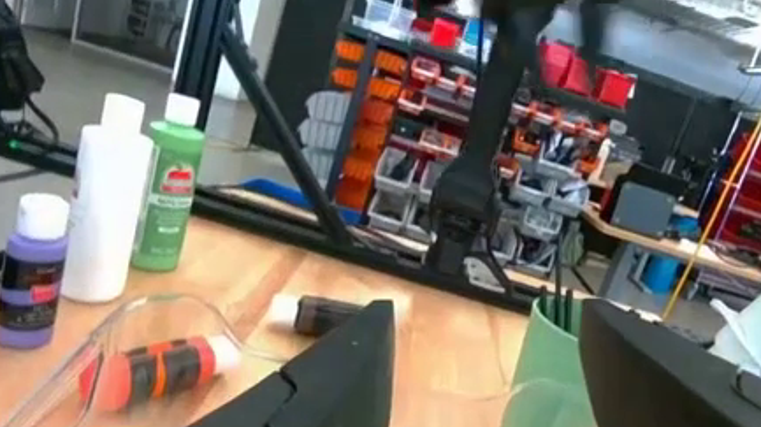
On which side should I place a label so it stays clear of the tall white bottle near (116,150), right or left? Right.
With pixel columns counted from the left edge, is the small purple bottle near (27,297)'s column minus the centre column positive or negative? Negative.
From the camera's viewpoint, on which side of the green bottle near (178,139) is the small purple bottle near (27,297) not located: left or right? Right.
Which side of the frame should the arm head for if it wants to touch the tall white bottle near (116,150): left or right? Left.
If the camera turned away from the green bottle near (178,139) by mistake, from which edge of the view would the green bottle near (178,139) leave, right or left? Left.
